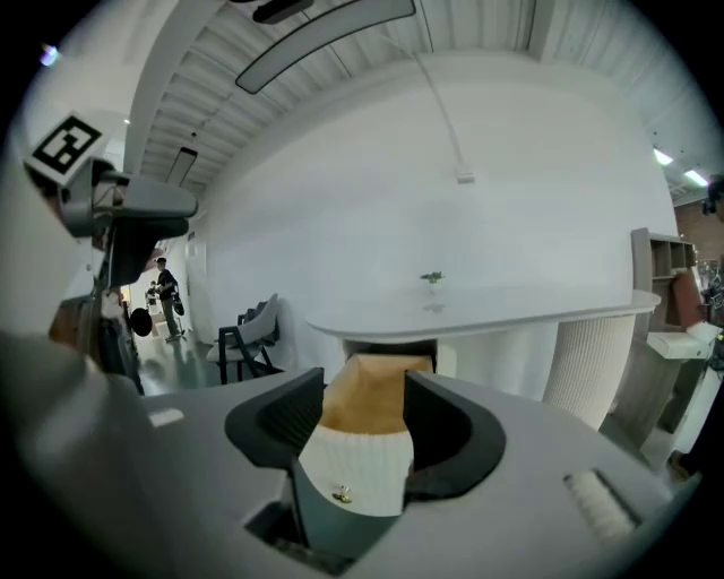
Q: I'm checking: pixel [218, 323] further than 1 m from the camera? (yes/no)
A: yes
